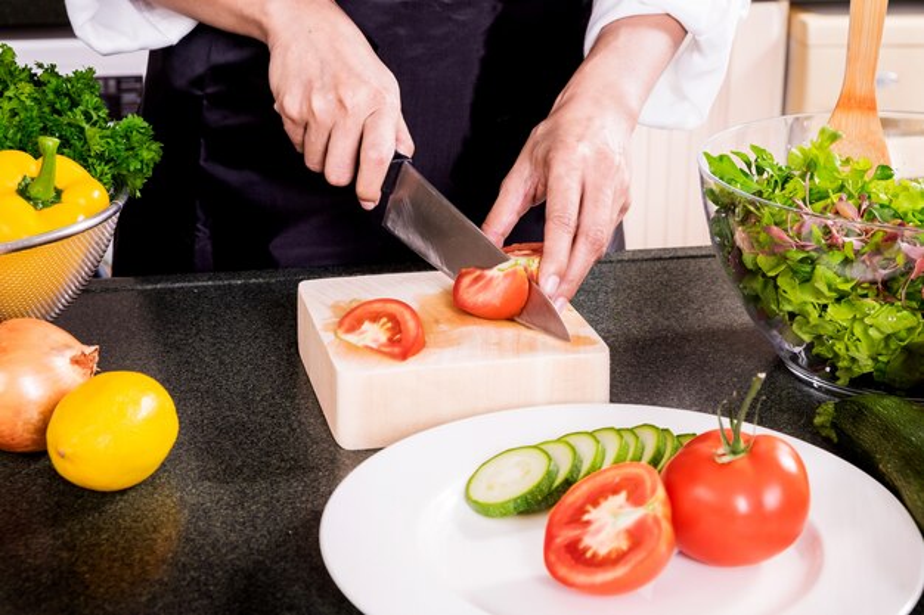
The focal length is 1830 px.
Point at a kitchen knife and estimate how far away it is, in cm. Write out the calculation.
Location: (452, 238)
Opposite edges: (385, 182), (570, 339)
Size in the image = √((570 − 385)² + (339 − 182)²) = 243 px
Real size ≈ 15.7 cm
Distance = focal length × real size ÷ size in the image = 1830 × 15.7 ÷ 243 = 118.2 cm
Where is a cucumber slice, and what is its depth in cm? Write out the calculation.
Location: (511, 481)
Opposite edges: (468, 502), (554, 462)
Size in the image = √((554 − 468)² + (502 − 462)²) = 95 px
Real size ≈ 5.0 cm
Distance = focal length × real size ÷ size in the image = 1830 × 5.0 ÷ 95 = 96.3 cm
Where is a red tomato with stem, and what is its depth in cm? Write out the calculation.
Location: (737, 494)
Opposite edges: (715, 564), (762, 375)
Size in the image = √((762 − 715)² + (564 − 375)²) = 195 px
Real size ≈ 9.6 cm
Distance = focal length × real size ÷ size in the image = 1830 × 9.6 ÷ 195 = 90.1 cm
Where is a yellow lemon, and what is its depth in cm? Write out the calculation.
Location: (112, 431)
Opposite edges: (52, 463), (171, 398)
Size in the image = √((171 − 52)² + (463 − 398)²) = 136 px
Real size ≈ 7.3 cm
Distance = focal length × real size ÷ size in the image = 1830 × 7.3 ÷ 136 = 98.2 cm
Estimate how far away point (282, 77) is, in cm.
122.3
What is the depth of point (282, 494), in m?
1.004
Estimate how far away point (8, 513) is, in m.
0.985
